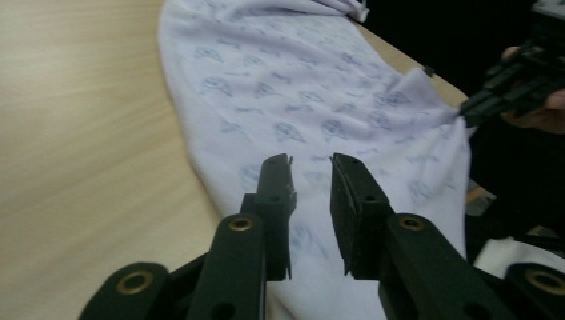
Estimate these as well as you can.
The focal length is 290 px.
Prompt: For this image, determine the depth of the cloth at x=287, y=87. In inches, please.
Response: About 12.4 in from the camera.

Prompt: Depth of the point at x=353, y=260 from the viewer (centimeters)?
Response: The camera is 8.0 cm from the point at x=353, y=260.

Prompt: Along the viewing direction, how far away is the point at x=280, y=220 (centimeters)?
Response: The camera is 7.7 cm from the point at x=280, y=220.

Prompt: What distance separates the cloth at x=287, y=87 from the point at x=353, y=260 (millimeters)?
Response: The distance is about 258 mm.

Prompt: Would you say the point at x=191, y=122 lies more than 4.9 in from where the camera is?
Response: Yes.

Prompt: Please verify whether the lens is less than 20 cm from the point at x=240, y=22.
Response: No.

